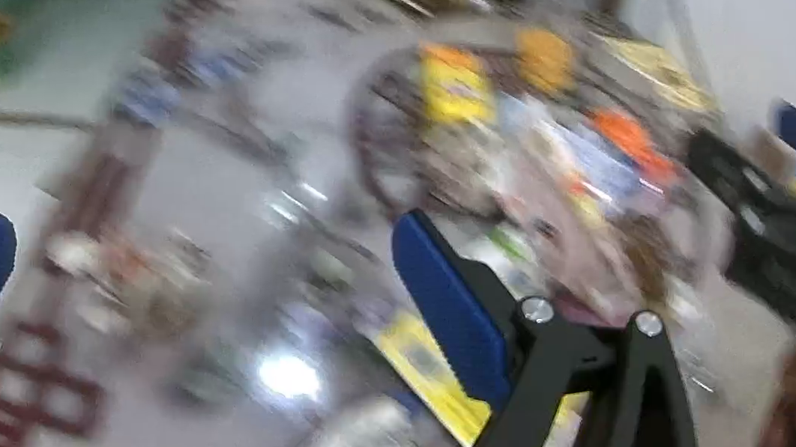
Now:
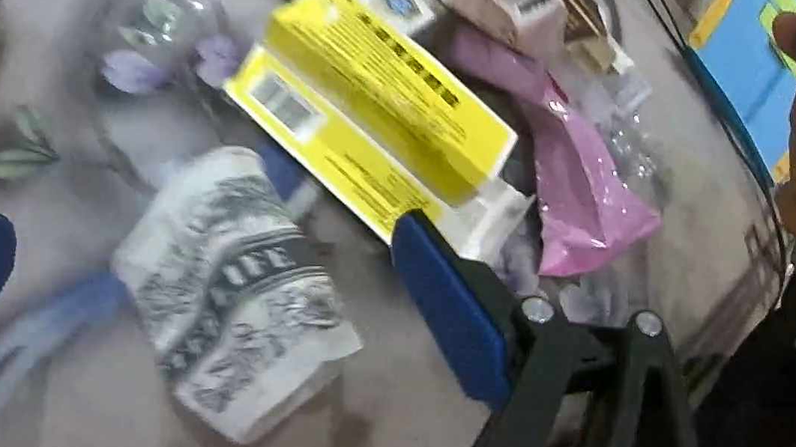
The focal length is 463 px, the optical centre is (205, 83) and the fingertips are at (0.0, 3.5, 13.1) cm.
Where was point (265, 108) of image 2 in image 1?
[408, 363]
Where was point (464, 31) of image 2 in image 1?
[571, 302]
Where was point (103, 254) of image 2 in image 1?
out of view
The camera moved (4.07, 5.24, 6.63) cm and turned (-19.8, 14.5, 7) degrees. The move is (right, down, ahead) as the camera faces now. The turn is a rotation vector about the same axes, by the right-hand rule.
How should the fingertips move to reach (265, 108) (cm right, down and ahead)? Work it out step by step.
Match in image 1: (408, 363)
Lens distortion: too large to triangulate
Depth ≈ 20.4 cm
Right of the camera = (x - centre x) * depth / focal length = (265 - 205) * 20.4 / 463 = 2.6 cm
Down from the camera = (y - centre y) * depth / focal length = (108 - 83) * 20.4 / 463 = 1.1 cm
From the fingertips = (right, down, depth) - fingertips = (2.6, 1.1, 20.4) - (0.0, 3.5, 13.1) = (2.6, -2.4, 7.3) cm
Would closing now pinch that exact spot? no
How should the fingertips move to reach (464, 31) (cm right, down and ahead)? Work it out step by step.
Match in image 1: (571, 302)
Lens distortion: too large to triangulate
Depth ≈ 21.0 cm
Right of the camera ≈ 13.3 cm
Down from the camera ≈ -2.7 cm
From the fingertips = (right, down, depth) - fingertips = (13.3, -2.7, 21.0) - (0.0, 3.5, 13.1) = (13.3, -6.2, 7.9) cm
Would closing now pinch that exact spot? no
